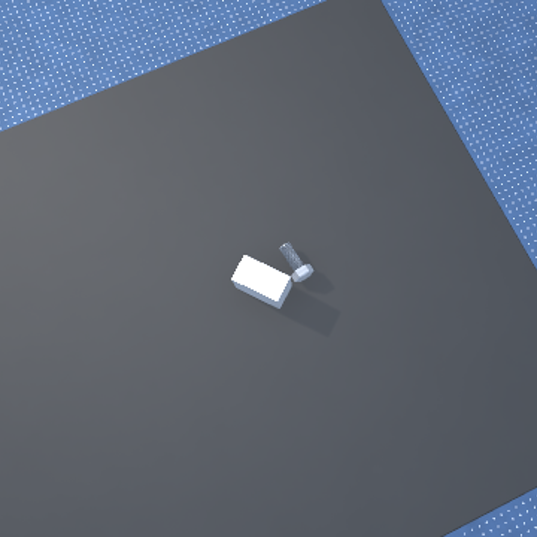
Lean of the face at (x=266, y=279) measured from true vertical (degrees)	90
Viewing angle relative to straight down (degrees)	16
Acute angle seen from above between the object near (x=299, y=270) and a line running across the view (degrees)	58
